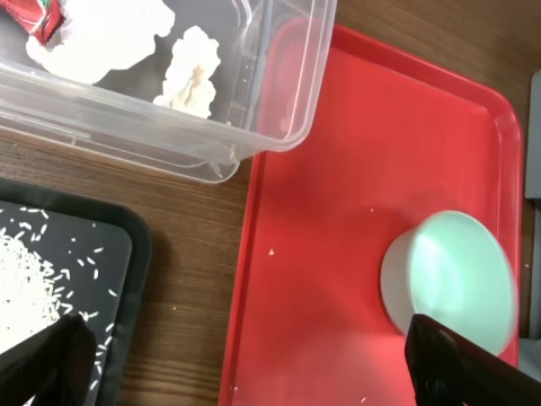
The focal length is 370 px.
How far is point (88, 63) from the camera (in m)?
0.23
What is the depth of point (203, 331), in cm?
26.5
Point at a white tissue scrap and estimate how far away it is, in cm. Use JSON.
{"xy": [100, 43], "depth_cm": 23.5}
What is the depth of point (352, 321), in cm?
30.6
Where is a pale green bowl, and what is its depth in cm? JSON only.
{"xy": [446, 275], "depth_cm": 33.0}
